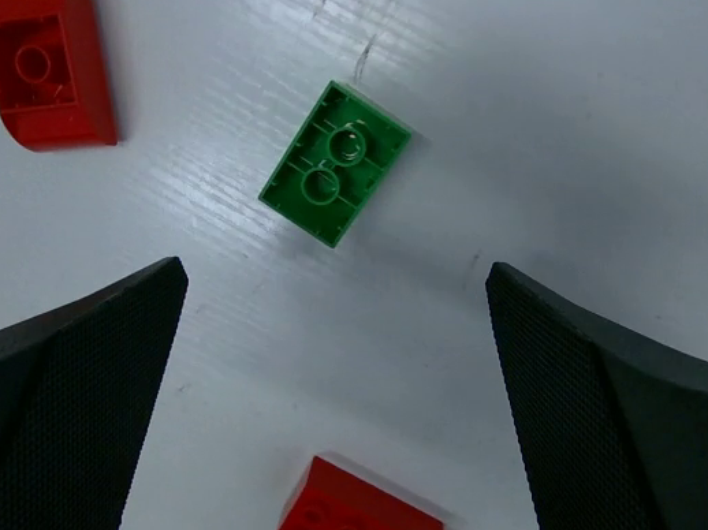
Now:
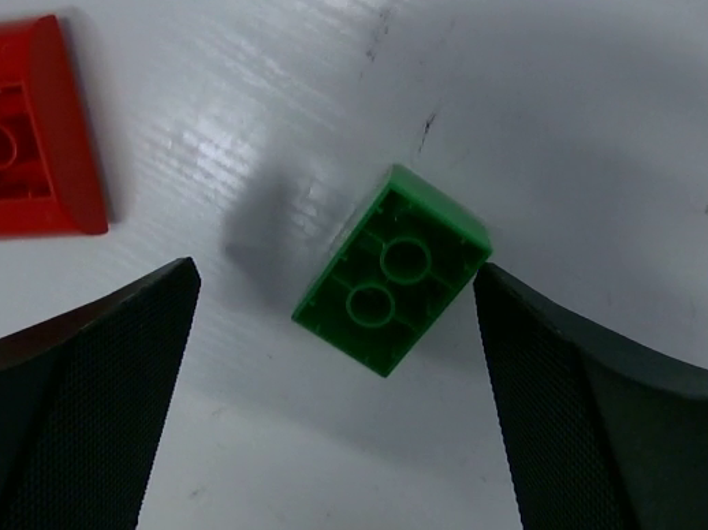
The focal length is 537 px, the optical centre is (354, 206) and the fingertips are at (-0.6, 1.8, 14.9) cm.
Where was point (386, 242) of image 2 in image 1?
[330, 132]
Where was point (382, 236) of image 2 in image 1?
[326, 127]
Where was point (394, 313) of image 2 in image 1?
[338, 189]
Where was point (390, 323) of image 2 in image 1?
[335, 199]
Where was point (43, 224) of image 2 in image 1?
[67, 127]
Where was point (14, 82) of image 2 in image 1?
[51, 13]
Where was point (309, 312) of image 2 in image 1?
[272, 191]
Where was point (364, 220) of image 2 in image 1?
[312, 114]
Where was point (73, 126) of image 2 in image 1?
[93, 55]
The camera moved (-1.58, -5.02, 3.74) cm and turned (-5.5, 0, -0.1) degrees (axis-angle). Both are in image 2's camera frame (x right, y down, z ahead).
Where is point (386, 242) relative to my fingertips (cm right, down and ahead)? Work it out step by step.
Match in image 1: (330, 132)
Lens distortion: small
Corrected for the turn = (330, 132) rotated by (5.5, 0, 0.1) degrees = (330, 79)
Parallax in y = 79 - 242 = -163 px
Pixels from centre = 79 - 206 = -127 px
Depth = (focal length * move down - pixels from centre * move ahead) / parallax = (537 * (-5.02) - (-127) * 3.74) / (-163) = (-2695.74 - (-474.98)) / (-163) = -2220.76 / (-163) = 13.6 cm
Right of the camera = (x - centre x) * depth / focal length = (386 - 354) * 13.6 / 537 = 0.8 cm
Down from the camera = (y - centre y) * depth / focal length = (242 - 206) * 13.6 / 537 = 0.9 cm
Offset = (right, down, depth) - fingertips = (0.8, 0.9, 13.6) - (-0.6, 1.8, 14.9) = (1.4, -0.9, -1.3) cm
Would the fingertips close on that exact spot? maybe
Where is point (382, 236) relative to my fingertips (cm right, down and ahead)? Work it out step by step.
Match in image 1: (326, 127)
Lens distortion: small
Corrected for the turn = (326, 127) rotated by (5.5, 0, 0.1) degrees = (326, 73)
Parallax in y = 73 - 236 = -163 px
Pixels from centre = 73 - 206 = -133 px
Depth = (focal length * move down - pixels from centre * move ahead) / parallax = (537 * (-5.02) - (-133) * 3.74) / (-163) = (-2695.74 - (-497.42)) / (-163) = -2198.32 / (-163) = 13.5 cm
Right of the camera = (x - centre x) * depth / focal length = (382 - 354) * 13.5 / 537 = 0.7 cm
Down from the camera = (y - centre y) * depth / focal length = (236 - 206) * 13.5 / 537 = 0.8 cm
Offset = (right, down, depth) - fingertips = (0.7, 0.8, 13.5) - (-0.6, 1.8, 14.9) = (1.3, -1.0, -1.4) cm
Would the fingertips close on that exact spot? maybe
